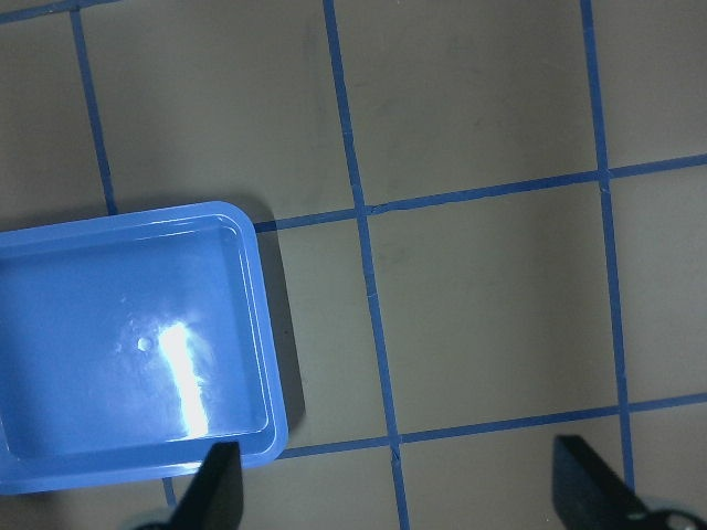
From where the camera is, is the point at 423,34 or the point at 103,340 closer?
the point at 423,34

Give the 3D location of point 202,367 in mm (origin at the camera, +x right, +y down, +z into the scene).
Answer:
(-157, 103, 528)

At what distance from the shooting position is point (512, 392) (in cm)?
52.9

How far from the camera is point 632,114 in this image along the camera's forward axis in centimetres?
48.8

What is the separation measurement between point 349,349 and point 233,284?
0.14m

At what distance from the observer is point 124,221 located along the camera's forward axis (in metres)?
0.48

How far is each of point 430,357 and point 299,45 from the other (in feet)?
1.09

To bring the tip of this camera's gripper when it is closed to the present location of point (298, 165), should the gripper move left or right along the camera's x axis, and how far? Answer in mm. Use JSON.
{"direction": "left", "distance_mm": 67}

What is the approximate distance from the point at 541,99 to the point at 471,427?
1.101ft

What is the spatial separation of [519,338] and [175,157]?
388 millimetres

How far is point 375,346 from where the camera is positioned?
1.721ft

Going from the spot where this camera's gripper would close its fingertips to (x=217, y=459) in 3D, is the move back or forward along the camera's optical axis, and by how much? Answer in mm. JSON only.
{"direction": "back", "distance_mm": 27}

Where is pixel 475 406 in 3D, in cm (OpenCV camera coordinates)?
(12.5, 14.6, 53.2)

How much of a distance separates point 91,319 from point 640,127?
1.886 feet

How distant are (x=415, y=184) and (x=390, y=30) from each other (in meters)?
0.15

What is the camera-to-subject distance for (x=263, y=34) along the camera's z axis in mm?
484

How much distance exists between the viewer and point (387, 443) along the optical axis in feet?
1.77

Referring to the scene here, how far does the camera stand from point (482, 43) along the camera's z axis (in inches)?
18.98

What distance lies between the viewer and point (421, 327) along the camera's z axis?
521mm

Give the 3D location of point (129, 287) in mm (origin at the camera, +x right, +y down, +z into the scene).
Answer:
(-227, 21, 518)

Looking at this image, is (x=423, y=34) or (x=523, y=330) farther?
(x=523, y=330)

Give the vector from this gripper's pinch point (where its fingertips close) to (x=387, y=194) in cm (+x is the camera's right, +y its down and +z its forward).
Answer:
(1.9, -12.8, 34.3)

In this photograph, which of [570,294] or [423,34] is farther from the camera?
[570,294]

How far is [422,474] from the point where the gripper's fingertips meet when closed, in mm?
420

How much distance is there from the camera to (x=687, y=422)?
0.53 m
